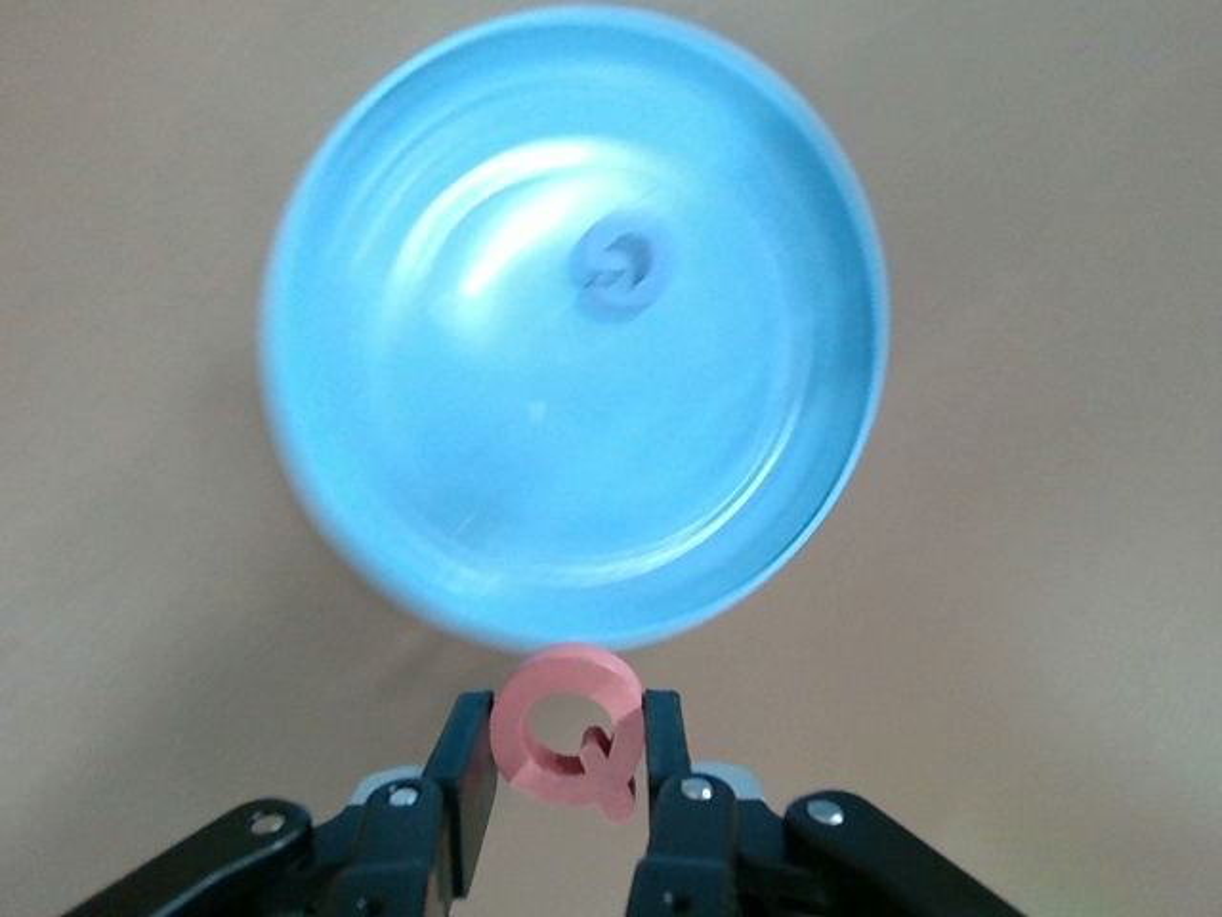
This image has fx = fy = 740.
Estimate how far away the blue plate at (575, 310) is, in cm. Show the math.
Actual size ≈ 19.7 cm
Edges: (262, 328), (884, 328)
Apparent size = 884 − 262 = 622 px
Distance from the camera = focal length × actual size / apparent size = 740 × 19.7 / 622 = 23.4 cm
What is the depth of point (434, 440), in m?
0.24
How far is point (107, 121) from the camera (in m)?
0.21
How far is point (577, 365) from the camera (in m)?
0.25
